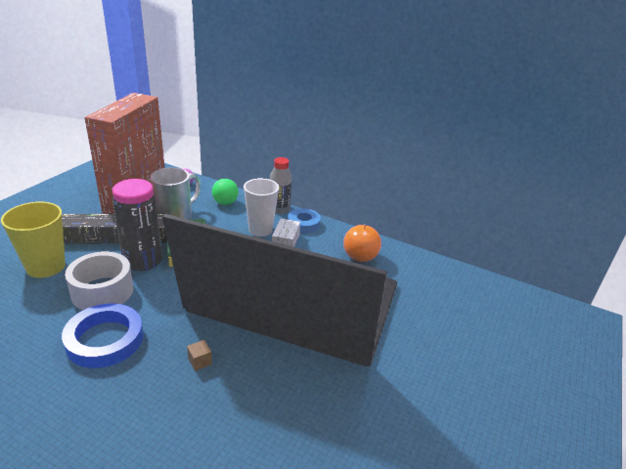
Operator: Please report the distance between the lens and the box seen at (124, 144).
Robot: 93.9 cm from the camera.
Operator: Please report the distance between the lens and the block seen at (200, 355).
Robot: 71.5 cm from the camera.
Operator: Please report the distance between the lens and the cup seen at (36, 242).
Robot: 81.9 cm from the camera.
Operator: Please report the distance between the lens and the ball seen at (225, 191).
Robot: 107.1 cm from the camera.
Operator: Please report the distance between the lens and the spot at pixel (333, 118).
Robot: 136.0 cm from the camera.
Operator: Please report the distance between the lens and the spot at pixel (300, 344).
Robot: 77.2 cm from the camera.
